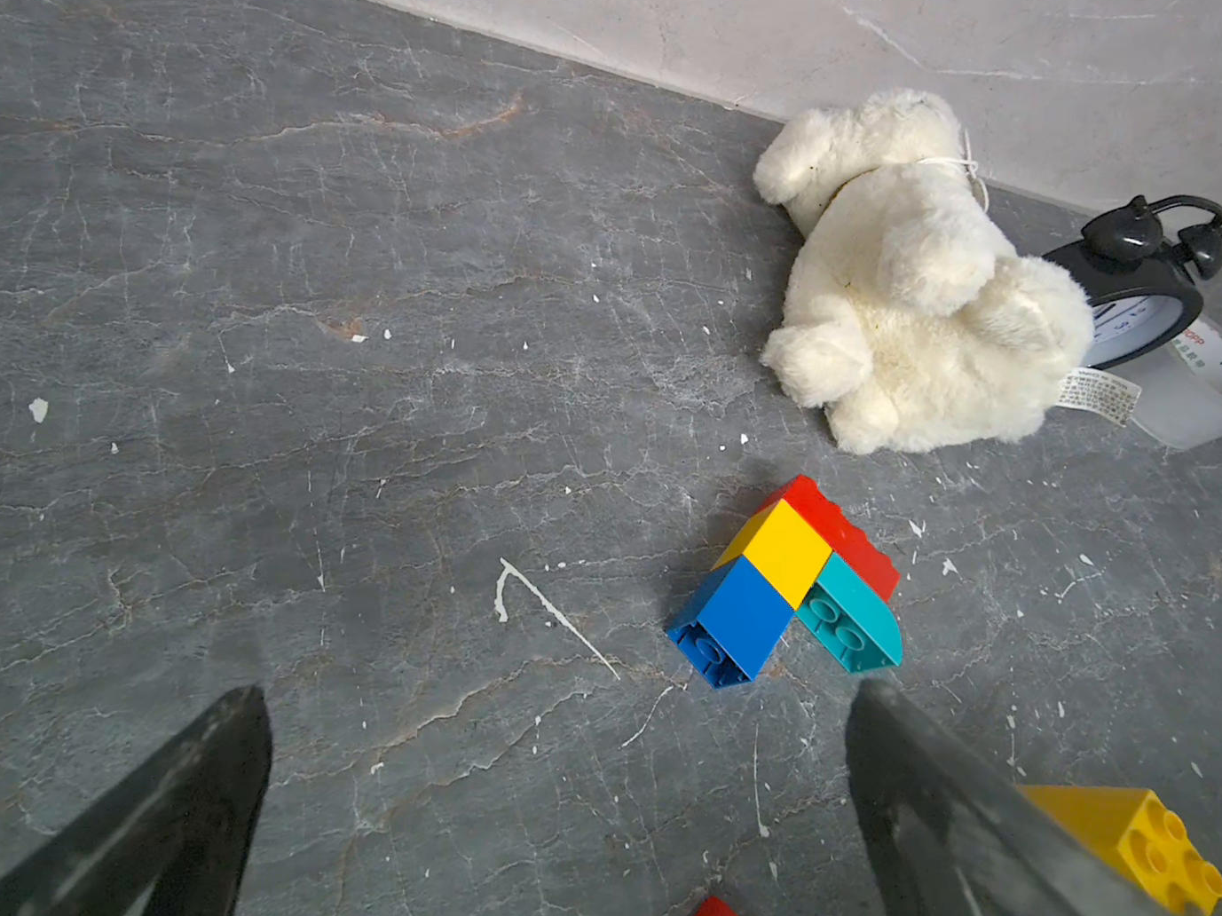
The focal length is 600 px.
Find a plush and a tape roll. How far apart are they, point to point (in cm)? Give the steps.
Plush: at (906, 276), depth: about 27.6 cm
Tape roll: at (1208, 406), depth: about 41.9 cm
Difference in the image plane: about 30.3 cm
Depth difference = 41.9 - 27.6 = 14.3 cm
Distance = sqrt(difference in the image plane^2 + depth difference^2) = sqrt(30.3^2 + 14.3^2) = 33.5 cm
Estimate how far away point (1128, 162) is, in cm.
57.8
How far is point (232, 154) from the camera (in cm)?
33.6
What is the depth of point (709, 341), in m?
0.368
